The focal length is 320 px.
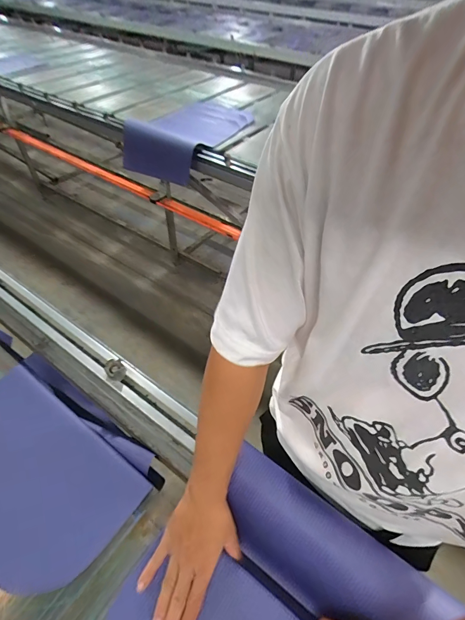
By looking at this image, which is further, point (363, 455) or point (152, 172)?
point (152, 172)

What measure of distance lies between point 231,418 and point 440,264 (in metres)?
0.32

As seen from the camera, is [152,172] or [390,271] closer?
[390,271]

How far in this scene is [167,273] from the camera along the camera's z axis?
6.852 ft

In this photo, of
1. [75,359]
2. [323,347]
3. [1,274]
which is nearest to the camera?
[323,347]

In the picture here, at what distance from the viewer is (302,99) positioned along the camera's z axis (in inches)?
9.40

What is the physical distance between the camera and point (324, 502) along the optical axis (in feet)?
1.66

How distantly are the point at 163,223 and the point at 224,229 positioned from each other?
984 mm

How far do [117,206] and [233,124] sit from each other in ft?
3.80

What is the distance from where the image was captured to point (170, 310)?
5.881ft

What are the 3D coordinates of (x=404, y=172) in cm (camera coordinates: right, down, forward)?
(10.9, -8.7, 20.3)

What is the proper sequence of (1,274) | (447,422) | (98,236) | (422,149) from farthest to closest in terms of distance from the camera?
(98,236), (1,274), (447,422), (422,149)

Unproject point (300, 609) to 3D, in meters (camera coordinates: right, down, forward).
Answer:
(0.094, 0.419, 0.451)

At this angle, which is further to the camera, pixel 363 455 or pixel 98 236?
pixel 98 236

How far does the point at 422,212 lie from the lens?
0.20 meters

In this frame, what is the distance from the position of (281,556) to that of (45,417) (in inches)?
19.32

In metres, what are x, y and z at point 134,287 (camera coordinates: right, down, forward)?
(-0.586, -0.135, 1.928)

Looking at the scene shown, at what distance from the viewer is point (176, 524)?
455 mm

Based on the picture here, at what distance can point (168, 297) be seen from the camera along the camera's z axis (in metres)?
1.83

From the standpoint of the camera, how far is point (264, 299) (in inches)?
12.71

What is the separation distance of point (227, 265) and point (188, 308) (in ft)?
1.96

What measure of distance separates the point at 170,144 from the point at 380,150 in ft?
5.17

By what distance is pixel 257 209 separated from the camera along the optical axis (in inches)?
11.73
